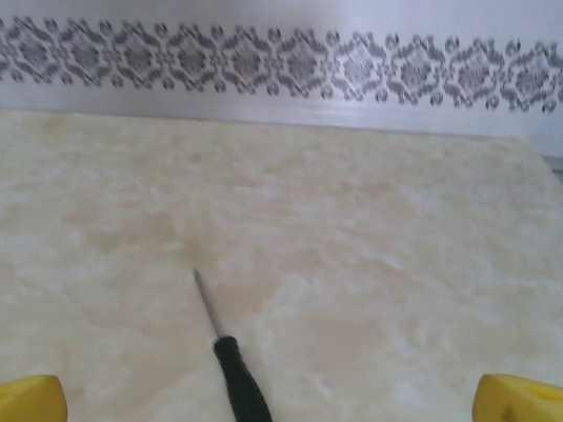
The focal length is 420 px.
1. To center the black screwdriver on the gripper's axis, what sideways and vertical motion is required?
Left 1 centimeter, down 10 centimeters
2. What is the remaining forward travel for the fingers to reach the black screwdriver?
9 centimeters
